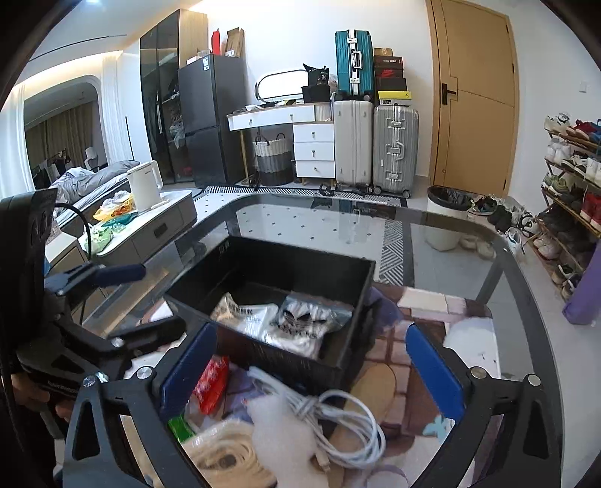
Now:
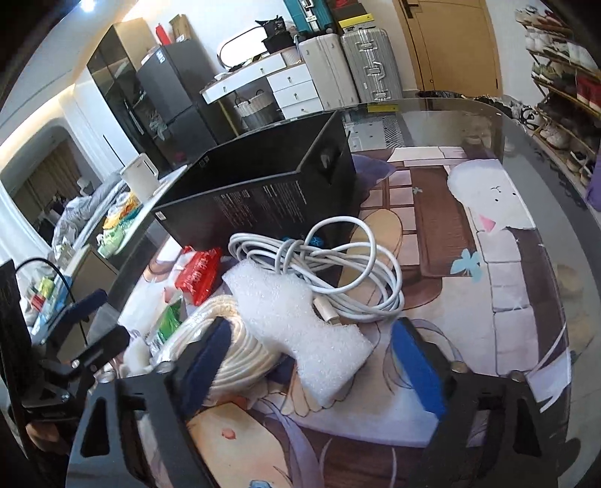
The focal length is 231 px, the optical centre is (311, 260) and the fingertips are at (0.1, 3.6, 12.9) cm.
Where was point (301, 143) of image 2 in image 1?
[325, 276]
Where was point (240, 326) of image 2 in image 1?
[255, 454]
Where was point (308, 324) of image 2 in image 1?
[308, 470]
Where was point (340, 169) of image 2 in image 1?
[364, 331]
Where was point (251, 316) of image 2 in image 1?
[263, 453]
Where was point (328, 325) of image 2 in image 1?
[322, 473]
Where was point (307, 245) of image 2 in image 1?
[319, 403]
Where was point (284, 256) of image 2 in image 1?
[301, 412]
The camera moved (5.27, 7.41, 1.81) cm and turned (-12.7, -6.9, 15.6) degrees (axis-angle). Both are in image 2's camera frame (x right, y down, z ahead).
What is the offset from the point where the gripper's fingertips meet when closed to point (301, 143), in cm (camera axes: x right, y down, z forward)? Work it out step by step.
Same point in image 1: (325, 276)
Lens distortion: too large to triangulate
Depth ~ 21.6 cm
Right of the camera ~ -1.1 cm
Down from the camera ~ -12.0 cm
From the fingertips = (right, down, depth) - fingertips = (-1.1, -12.0, 21.6) - (0.1, 3.6, 12.9) = (-1.2, -15.6, 8.7) cm
Between the fingers? no
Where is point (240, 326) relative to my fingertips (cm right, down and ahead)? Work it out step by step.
Same point in image 1: (255, 454)
Lens distortion: noticeable, but triangulation still works here
Without the rotation = (255, 454) rotated by (12.7, 6.9, -15.6) degrees = (329, 382)
Disparity in x = 329 - 240 = 89 px
Pixels from centre = 329 - 311 = 18 px
Depth = (focal length * move right - pixels from centre * move ahead) / disparity = (231 * 5.27 - 18 * 1.81) / 89 = (1217.37 - 32.58) / 89 = 1184.79 / 89 = 13.3 cm
Right of the camera ~ -4.4 cm
Down from the camera ~ 4.1 cm
From the fingertips = (right, down, depth) - fingertips = (-4.4, 4.1, 13.3) - (0.1, 3.6, 12.9) = (-4.5, 0.5, 0.4) cm
Between the fingers? maybe
